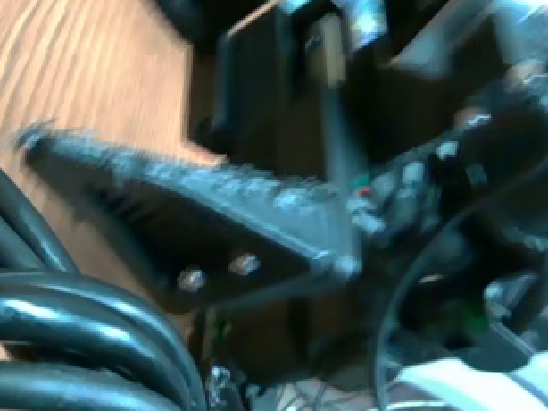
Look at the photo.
Q1. i need the depth for point 440,72
In m, please. Number only.
A1. 0.174

Q2. i need the depth for point 52,52
In m, please. Number only.
A2. 0.403

Q3. i need the depth for point 79,192
In m, please. Number only.
A3. 0.145

Q4. i need the depth for point 66,370
In m, please. Number only.
A4. 0.061

Q5. i need the depth for point 489,18
In m, please. Number only.
A5. 0.158

Q6. i need the depth for point 75,93
In m, please. Number only.
A6. 0.407

Q7. How far off is point 79,192 from point 52,52? In m, please. Number only.
A7. 0.301

Q8. How far apart are point 66,370 and point 489,18 in real space, point to point? In m, please. Number only.
A8. 0.140

